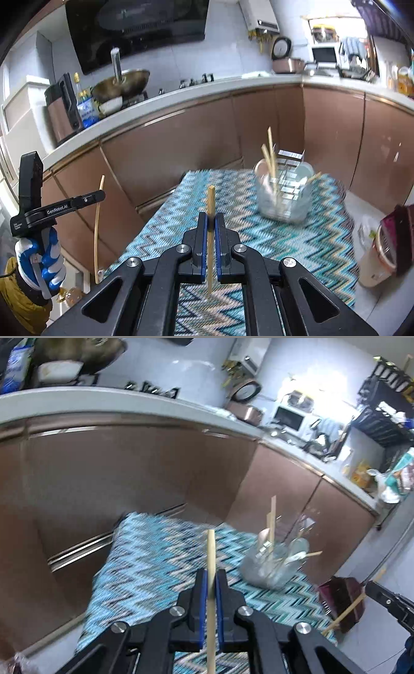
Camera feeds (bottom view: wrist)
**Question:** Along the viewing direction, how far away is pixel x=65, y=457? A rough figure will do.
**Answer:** 0.28 meters.

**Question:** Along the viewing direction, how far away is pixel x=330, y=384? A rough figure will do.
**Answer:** 1.16 meters.

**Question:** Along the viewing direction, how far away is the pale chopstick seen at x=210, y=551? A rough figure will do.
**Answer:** 0.13 meters.

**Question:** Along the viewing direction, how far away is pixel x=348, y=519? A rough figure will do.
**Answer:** 0.91 meters.

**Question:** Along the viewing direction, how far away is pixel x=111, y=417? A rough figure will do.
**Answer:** 0.32 meters.

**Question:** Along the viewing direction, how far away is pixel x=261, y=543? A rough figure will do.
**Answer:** 0.42 meters.

